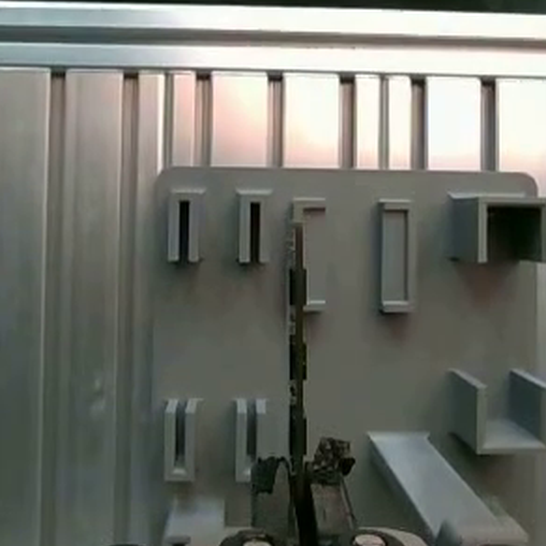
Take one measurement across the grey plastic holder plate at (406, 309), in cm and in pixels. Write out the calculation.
Physical size ≈ 20.6 cm
Edges: (154, 349), (535, 349)
Size in pixels = 535 − 154 = 381 px
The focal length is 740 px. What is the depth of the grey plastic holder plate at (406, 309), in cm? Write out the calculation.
Distance = focal length × physical size / size in pixels = 740 × 20.6 / 381 = 40.0 cm
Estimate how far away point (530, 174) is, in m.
0.411
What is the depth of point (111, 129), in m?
0.405
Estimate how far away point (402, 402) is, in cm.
39.8
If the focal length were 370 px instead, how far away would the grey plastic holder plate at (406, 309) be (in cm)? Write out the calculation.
Distance = focal length × physical size / size in pixels = 370 × 20.6 / 381 = 20.0 cm
